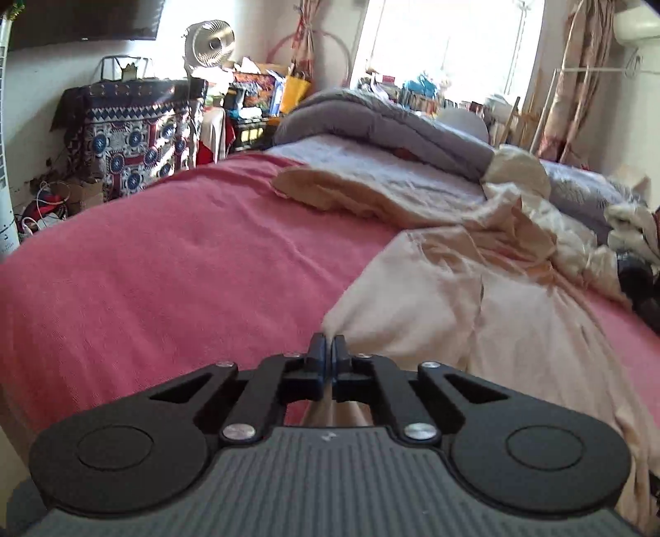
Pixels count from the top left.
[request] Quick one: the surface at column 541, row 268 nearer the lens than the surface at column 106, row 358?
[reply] nope
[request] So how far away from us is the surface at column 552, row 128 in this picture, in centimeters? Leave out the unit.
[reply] 168.8
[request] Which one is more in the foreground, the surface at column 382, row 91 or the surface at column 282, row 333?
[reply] surface at column 282, row 333
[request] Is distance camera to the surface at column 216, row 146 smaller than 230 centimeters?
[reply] yep
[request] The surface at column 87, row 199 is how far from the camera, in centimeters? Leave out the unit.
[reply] 86.4
